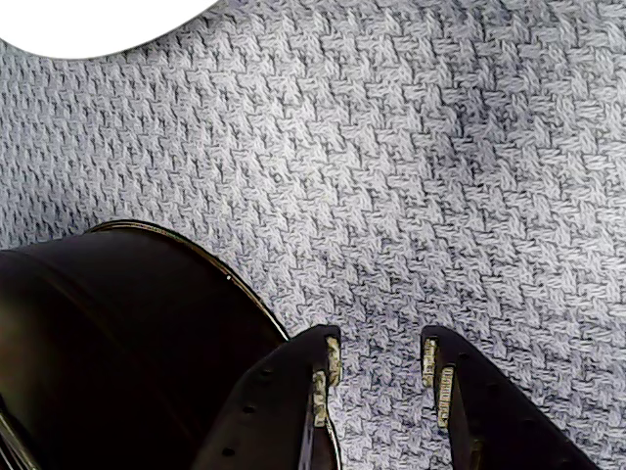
> Does the spot at (418, 396) lie beyond 0.3 m of the camera?
nope
